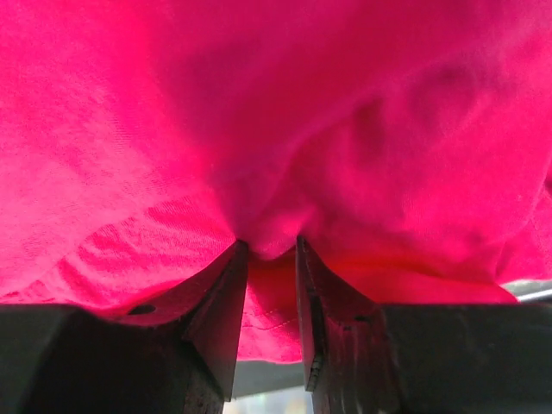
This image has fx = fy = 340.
Along the viewing direction, how far away is the spot at pixel column 153, row 222, in inches? Format: JSON
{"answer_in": 5.4}
Checking: how far is the spot at pixel column 153, row 222 from the spot at pixel column 74, row 169, in inches? Format: JSON
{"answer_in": 1.4}
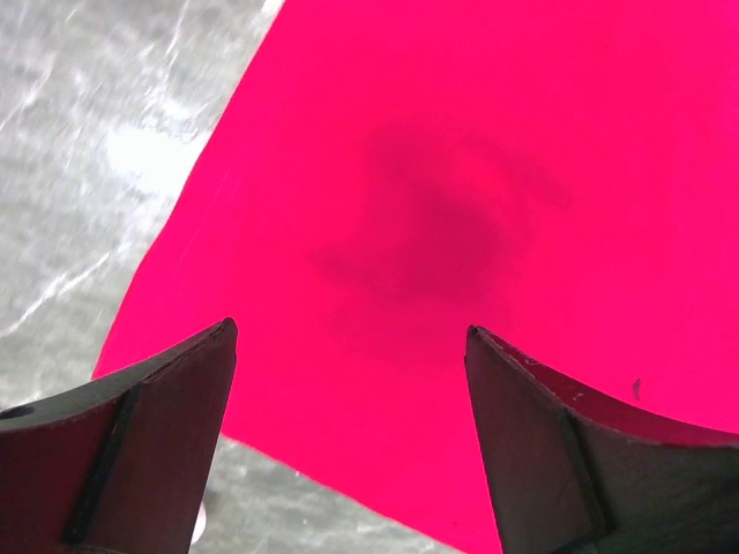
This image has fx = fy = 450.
Along the viewing direction, how far away is the spot at pixel column 470, row 282, in inches? Format: JSON
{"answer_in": 9.7}
Checking: how far is the spot at pixel column 89, row 50 from the spot at pixel column 211, row 509, in inches? Format: JSON
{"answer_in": 10.8}
